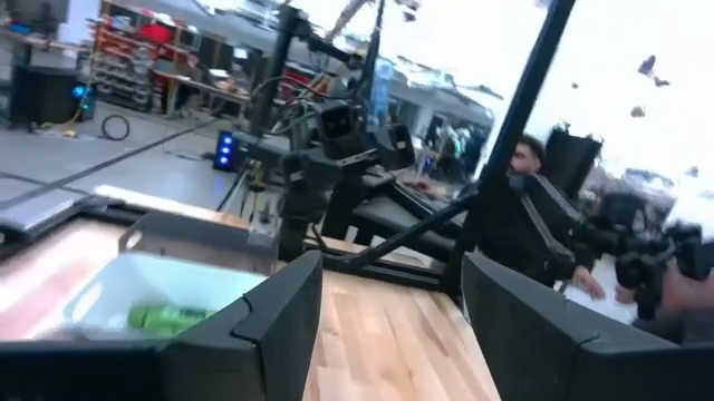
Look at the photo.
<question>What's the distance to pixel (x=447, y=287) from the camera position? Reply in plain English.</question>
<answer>Its depth is about 80 centimetres.</answer>
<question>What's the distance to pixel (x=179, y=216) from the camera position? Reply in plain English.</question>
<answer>Its depth is about 71 centimetres.</answer>
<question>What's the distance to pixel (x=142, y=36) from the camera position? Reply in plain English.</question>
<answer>Its depth is about 416 centimetres.</answer>
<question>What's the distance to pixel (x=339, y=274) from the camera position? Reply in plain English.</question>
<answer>Its depth is about 73 centimetres.</answer>
